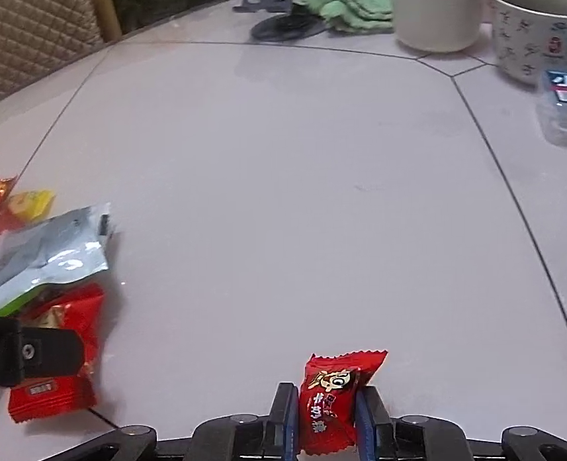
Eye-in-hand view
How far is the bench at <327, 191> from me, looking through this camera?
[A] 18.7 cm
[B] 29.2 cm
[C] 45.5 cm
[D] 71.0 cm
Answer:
[B]
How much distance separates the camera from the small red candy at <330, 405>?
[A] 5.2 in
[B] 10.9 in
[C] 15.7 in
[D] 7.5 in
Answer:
[A]
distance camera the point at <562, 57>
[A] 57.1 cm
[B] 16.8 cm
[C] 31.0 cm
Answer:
[C]
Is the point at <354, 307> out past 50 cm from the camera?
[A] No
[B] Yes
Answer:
[A]
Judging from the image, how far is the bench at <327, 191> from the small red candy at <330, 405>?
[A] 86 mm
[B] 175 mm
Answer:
[B]
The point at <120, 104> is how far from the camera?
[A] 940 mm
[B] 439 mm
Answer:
[B]
